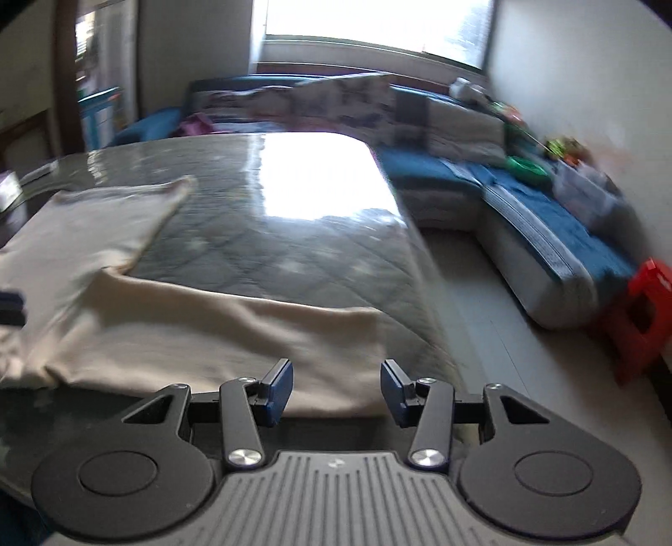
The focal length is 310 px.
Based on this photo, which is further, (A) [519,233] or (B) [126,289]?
(A) [519,233]

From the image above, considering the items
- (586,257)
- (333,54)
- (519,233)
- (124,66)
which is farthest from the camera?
(124,66)

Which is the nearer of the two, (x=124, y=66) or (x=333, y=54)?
(x=333, y=54)

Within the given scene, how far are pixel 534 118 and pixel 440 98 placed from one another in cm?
82.5

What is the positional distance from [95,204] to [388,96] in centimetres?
185.4

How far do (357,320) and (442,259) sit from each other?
141.9 centimetres

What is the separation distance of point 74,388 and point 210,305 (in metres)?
0.12

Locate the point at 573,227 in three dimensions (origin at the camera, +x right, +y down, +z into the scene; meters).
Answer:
(1.203, -0.318, 1.227)

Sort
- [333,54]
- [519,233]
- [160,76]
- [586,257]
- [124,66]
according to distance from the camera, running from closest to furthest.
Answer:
1. [586,257]
2. [519,233]
3. [160,76]
4. [333,54]
5. [124,66]

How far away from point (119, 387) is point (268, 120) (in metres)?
1.84

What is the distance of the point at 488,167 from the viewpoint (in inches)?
67.06

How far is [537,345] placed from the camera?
1147 mm

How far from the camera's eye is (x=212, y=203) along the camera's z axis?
0.35 metres

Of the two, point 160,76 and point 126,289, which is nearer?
point 126,289

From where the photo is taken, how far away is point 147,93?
155.4 cm

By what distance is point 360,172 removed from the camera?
18.42 inches

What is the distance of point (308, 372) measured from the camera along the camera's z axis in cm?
19.2

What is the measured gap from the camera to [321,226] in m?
0.33

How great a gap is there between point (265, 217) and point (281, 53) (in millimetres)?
2559

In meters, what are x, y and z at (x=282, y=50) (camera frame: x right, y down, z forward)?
(-0.439, -1.991, 2.010)

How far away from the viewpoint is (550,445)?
51 millimetres

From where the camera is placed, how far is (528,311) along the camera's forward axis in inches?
47.79

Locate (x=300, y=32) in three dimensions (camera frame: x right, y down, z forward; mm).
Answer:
(-301, -2229, 2006)
